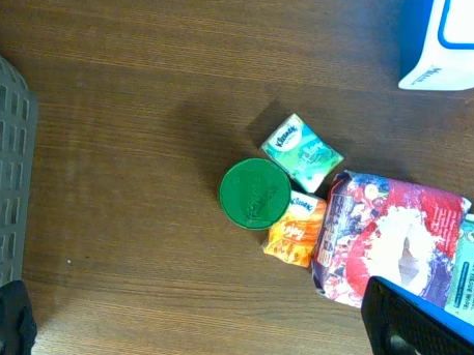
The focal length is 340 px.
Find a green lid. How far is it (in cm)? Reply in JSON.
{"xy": [254, 189], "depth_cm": 31.0}
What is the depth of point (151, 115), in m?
0.397
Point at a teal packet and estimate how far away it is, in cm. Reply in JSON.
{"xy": [294, 147], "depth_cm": 36.0}
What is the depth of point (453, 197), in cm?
33.0
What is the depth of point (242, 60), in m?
0.395
